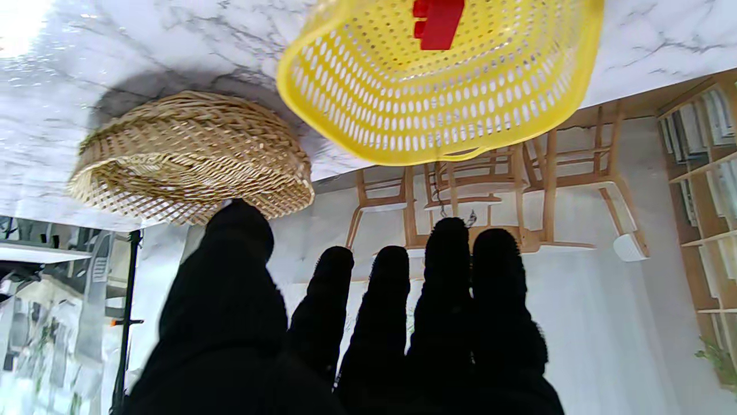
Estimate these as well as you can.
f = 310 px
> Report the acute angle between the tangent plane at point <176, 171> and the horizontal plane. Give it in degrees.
8
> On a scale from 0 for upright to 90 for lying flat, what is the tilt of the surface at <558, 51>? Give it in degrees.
9
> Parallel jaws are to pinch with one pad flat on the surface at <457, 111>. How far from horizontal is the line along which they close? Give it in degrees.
20
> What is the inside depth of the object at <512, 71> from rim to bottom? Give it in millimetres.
66
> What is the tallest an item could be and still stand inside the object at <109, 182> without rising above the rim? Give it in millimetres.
62
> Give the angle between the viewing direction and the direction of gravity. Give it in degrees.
74
